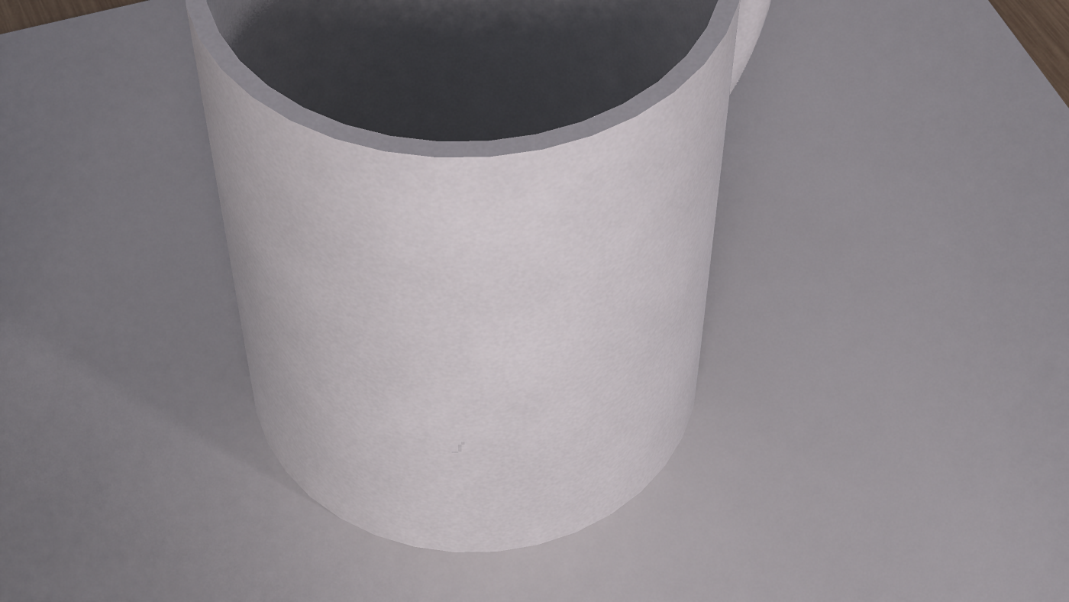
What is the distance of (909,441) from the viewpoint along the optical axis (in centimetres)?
36.0

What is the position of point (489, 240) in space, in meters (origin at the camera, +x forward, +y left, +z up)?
(0.281, 0.006, 0.009)

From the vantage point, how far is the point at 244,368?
370 mm

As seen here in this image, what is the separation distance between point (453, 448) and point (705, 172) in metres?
0.06

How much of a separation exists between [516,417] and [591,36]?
75 millimetres

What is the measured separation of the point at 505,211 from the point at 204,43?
0.05 m

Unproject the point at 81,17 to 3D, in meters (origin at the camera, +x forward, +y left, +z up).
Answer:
(0.430, 0.098, 0.061)

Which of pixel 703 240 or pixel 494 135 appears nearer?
pixel 703 240

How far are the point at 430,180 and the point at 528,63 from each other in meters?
0.10

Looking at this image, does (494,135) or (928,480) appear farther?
(494,135)

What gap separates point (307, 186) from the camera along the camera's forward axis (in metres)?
0.28

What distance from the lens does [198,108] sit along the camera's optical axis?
0.41 m

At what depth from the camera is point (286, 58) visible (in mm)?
340

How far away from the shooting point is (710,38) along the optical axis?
0.28 metres

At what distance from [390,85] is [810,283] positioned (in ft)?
0.29

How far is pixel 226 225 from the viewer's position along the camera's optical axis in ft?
1.05

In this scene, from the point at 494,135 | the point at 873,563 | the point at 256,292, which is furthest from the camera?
the point at 494,135

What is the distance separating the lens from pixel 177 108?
413 mm

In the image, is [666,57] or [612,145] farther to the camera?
[666,57]

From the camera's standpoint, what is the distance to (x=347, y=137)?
270mm

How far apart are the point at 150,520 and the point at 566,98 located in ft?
0.35

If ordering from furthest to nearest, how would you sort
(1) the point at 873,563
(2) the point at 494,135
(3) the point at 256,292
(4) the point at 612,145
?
(2) the point at 494,135 > (1) the point at 873,563 > (3) the point at 256,292 > (4) the point at 612,145

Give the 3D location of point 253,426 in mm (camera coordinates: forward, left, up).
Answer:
(361, 51, -23)
